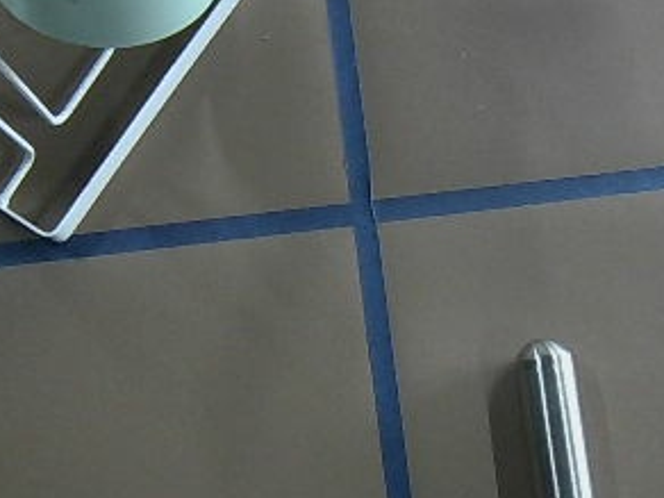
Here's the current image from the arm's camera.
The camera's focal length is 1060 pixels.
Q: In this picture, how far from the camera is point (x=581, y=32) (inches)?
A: 17.7 in
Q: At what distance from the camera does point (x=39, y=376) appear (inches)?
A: 17.3 in
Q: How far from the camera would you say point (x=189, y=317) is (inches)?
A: 17.3 in
